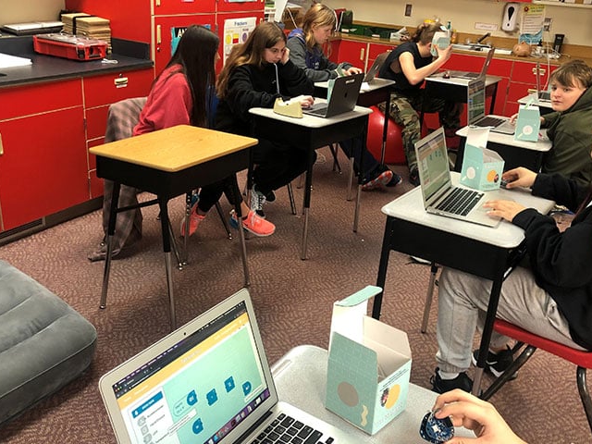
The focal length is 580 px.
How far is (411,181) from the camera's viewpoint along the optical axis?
465cm

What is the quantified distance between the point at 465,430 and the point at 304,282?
1.99 meters

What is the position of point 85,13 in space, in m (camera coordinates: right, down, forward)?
(-1.43, -1.42, 3.97)

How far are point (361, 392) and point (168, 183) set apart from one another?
4.38 feet

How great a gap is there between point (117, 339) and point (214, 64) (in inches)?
57.6

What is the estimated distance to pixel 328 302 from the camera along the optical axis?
114 inches

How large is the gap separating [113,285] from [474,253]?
1.83 m

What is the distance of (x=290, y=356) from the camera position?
4.37 ft

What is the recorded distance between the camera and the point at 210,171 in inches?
94.7

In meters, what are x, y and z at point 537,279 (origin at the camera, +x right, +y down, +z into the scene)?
(0.79, 0.19, 1.87)

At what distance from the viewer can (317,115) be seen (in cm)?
317

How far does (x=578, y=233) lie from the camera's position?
167 cm

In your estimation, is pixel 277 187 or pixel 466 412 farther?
pixel 277 187

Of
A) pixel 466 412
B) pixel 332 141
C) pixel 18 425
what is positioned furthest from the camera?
pixel 332 141

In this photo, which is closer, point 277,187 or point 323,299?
point 323,299

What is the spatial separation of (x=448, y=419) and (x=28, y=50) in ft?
12.1

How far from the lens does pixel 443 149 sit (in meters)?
2.13

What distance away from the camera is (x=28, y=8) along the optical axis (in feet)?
12.5

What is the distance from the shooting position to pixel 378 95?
4.24 meters

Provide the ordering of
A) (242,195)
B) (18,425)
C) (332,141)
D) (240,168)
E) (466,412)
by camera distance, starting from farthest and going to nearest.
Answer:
(242,195) > (332,141) > (240,168) > (18,425) > (466,412)

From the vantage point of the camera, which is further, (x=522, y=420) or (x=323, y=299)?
(x=323, y=299)

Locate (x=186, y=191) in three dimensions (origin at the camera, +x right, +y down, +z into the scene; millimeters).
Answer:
(-436, -120, 2306)

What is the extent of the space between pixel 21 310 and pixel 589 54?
581 centimetres
